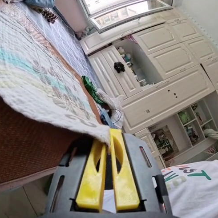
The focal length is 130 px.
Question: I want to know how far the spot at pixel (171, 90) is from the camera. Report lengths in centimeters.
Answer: roughly 259 cm

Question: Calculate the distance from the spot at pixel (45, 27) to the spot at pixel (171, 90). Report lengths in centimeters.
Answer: roughly 258 cm

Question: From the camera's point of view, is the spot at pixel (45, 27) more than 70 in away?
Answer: nope

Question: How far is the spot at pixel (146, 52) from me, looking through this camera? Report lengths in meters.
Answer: roughly 2.86 m

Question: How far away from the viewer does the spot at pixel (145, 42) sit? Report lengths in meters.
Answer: roughly 2.93 m

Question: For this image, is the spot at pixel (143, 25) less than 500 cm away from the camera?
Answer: yep

